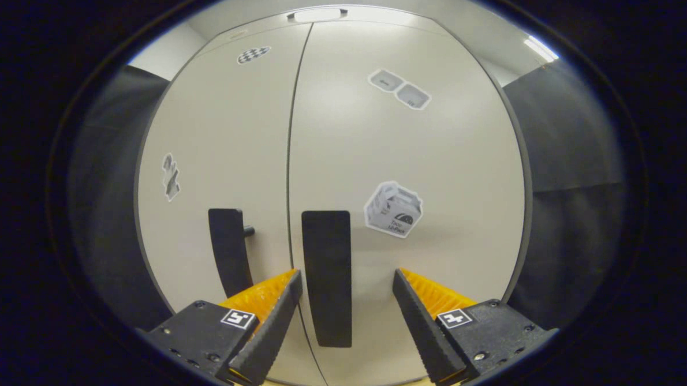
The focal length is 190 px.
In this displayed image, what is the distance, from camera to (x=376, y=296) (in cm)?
13.8

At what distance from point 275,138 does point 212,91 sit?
0.460 feet

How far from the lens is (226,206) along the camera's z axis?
0.147 m

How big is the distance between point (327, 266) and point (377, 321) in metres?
0.102

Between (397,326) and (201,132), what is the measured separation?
315 millimetres

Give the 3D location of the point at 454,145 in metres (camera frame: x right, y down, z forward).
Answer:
(0.102, -0.052, 0.145)

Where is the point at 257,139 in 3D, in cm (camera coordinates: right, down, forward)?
(-7.8, -5.6, 15.1)

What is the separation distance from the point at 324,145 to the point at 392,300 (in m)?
0.166

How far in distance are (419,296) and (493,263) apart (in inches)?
4.83

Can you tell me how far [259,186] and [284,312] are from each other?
0.377 ft

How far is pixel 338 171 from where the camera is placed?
146mm

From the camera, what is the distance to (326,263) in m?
0.107

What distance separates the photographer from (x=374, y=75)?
15.2 centimetres

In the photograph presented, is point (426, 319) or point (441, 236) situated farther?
point (441, 236)

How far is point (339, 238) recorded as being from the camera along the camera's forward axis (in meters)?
0.107

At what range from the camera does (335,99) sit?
150mm

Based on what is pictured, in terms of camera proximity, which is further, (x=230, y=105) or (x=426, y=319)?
(x=230, y=105)

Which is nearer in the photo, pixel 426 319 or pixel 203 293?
pixel 426 319

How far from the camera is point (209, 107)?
0.499 feet

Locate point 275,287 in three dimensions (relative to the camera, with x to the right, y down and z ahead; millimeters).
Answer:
(-48, 74, 108)

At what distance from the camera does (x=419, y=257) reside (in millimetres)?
139
